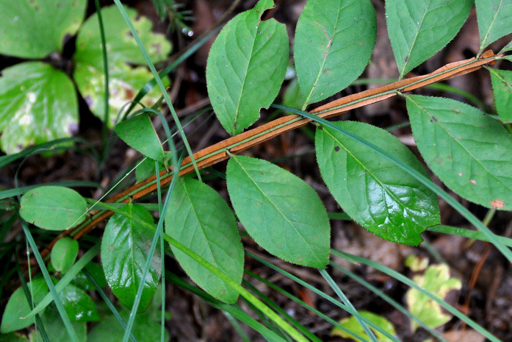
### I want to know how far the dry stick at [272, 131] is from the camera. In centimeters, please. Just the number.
19.6

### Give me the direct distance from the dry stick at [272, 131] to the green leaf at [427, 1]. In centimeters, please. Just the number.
7.5

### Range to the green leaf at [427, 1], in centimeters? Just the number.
18.5

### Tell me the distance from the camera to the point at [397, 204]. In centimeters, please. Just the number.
17.9

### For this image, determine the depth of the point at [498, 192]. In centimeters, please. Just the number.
16.8

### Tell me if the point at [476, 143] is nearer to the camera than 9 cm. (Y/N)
N.

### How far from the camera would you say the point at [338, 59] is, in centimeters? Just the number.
18.8

